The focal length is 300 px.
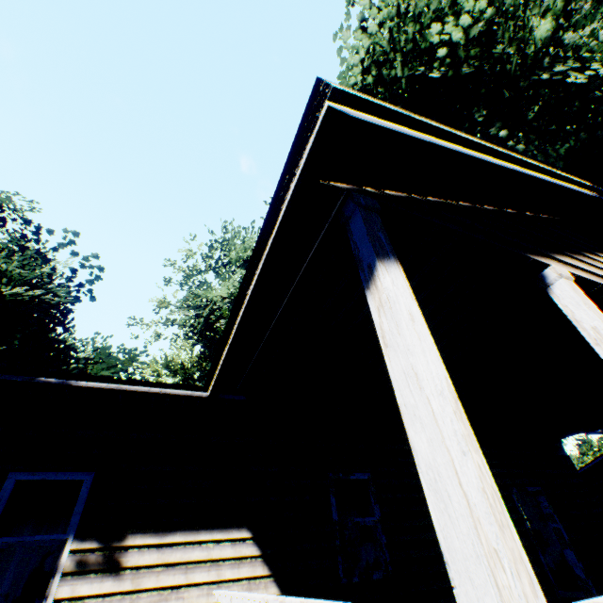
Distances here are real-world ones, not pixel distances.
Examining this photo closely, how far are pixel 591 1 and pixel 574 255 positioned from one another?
8556 millimetres

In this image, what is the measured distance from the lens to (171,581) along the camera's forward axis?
4.18 meters

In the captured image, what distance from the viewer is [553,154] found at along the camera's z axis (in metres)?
7.78

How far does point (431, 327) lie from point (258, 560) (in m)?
4.43

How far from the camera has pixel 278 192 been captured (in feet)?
7.72

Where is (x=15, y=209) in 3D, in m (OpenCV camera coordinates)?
(-30.02, -9.65, 31.66)

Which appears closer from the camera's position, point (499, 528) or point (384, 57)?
point (499, 528)

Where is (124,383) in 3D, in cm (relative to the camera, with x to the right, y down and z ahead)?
(-257, 120, 438)

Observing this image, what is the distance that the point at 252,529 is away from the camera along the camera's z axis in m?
4.90

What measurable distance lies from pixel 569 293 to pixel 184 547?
19.6ft

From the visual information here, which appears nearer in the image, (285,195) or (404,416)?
(404,416)

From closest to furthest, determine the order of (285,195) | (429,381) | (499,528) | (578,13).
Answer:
1. (499,528)
2. (429,381)
3. (285,195)
4. (578,13)

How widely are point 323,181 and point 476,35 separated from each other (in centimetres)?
810

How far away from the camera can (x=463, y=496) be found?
109 cm

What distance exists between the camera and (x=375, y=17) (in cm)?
759

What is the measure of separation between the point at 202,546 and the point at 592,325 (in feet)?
18.8

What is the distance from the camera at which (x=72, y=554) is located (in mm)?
3986

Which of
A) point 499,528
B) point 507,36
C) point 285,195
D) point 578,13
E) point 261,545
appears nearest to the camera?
point 499,528

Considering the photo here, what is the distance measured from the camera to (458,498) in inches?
43.6

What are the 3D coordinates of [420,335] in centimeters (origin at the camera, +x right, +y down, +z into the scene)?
(63, 18, 160)

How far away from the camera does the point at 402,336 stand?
1.56 meters

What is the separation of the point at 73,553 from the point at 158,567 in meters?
1.12

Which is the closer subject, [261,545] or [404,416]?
[404,416]
